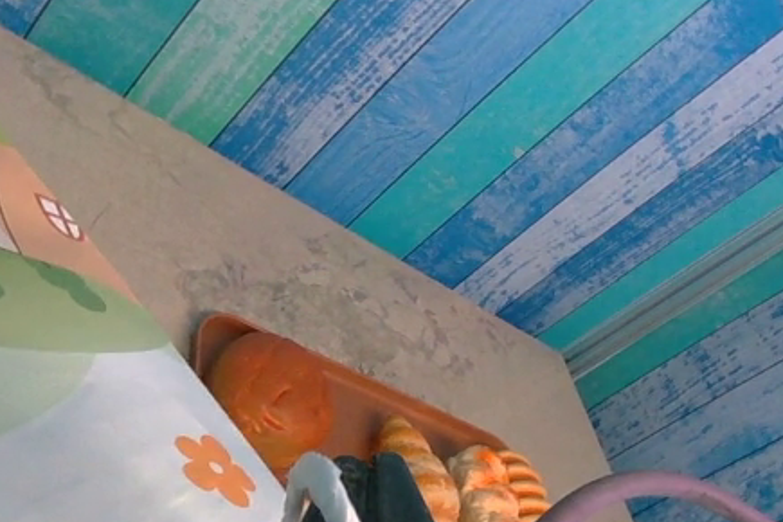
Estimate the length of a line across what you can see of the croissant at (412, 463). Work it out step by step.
Real size ~ 9.0 cm
Edge pixels: (384, 424), (456, 521)
Apparent size = sqrt((456 - 384)**2 + (521 - 424)**2) = 121 px
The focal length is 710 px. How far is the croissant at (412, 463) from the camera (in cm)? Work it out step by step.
Distance from the camera = focal length * real size / apparent size = 710 * 9.0 / 121 = 52.8 cm
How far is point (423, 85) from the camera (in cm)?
69.9
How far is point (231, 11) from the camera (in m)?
0.612
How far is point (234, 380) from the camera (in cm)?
45.3
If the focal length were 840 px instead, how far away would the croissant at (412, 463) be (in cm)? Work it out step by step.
Distance from the camera = focal length * real size / apparent size = 840 * 9.0 / 121 = 62.5 cm
